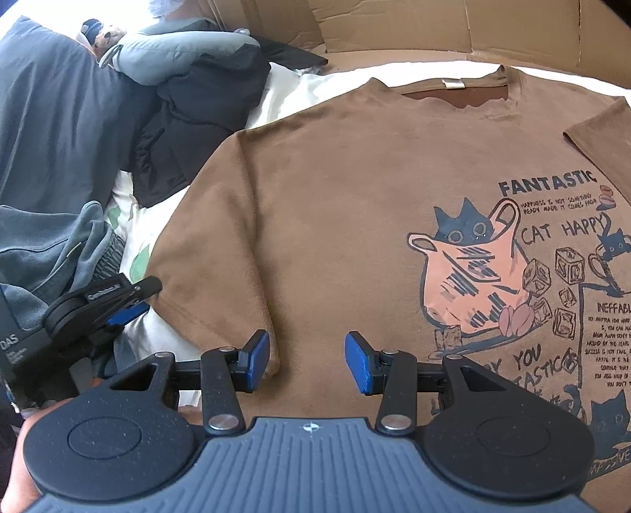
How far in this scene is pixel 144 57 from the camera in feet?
1.021

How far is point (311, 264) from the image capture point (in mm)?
226

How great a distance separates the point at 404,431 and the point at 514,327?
148mm

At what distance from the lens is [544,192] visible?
182 millimetres

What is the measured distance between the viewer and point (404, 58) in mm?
401

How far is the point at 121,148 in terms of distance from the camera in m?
0.371

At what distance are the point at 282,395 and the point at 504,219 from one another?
0.207 meters

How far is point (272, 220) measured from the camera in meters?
0.257

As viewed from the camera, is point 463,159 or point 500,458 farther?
point 463,159

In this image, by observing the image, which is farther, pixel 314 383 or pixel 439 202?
pixel 439 202

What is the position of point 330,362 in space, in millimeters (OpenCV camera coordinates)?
(12, 64, 187)

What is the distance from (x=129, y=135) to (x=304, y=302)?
0.395 meters

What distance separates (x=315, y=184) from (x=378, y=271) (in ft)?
0.352

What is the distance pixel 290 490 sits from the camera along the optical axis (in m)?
0.038

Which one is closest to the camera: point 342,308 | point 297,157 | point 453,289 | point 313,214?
point 453,289

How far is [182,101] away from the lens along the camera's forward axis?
337mm

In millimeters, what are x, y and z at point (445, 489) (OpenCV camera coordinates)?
(23, 38, 35)

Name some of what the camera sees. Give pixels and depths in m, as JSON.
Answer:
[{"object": "cream sheet", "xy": [166, 339], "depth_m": 0.246}, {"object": "brown T-shirt", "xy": [335, 205], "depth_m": 0.245}]
